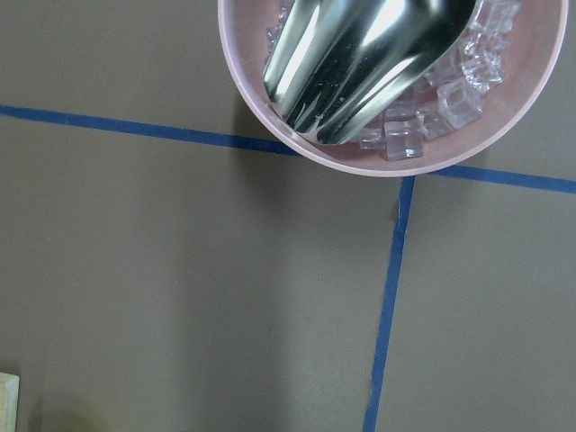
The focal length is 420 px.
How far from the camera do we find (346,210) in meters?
0.342

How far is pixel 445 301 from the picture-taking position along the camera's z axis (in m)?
0.340

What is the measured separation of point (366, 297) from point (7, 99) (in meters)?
0.350

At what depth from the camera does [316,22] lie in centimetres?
26.0

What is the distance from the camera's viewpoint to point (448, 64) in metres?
0.283

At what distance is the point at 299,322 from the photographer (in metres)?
0.349

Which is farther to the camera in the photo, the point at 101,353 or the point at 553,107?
the point at 101,353

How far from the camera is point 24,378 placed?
0.369 m

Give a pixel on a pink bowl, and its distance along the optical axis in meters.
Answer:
(266, 110), 0.263 meters

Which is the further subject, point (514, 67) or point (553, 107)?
point (553, 107)

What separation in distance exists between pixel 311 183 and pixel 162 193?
0.415 feet

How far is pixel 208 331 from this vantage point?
0.355 m

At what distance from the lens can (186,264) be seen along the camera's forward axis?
354 millimetres

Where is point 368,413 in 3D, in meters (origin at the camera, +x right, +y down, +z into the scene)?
(0.067, 0.167, 0.350)

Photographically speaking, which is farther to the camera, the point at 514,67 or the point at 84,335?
the point at 84,335

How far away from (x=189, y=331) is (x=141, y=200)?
11.9cm

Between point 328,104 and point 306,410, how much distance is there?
0.252 metres

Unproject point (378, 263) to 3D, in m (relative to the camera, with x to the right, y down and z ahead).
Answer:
(0.073, 0.040, 0.342)
